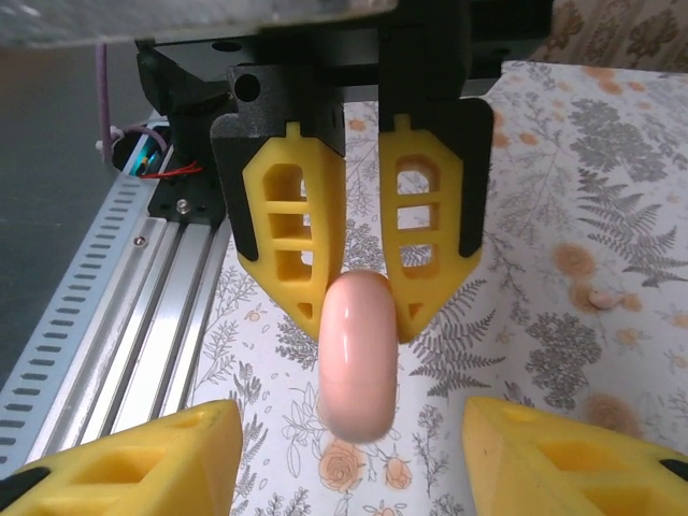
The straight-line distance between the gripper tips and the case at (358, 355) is 14 mm.
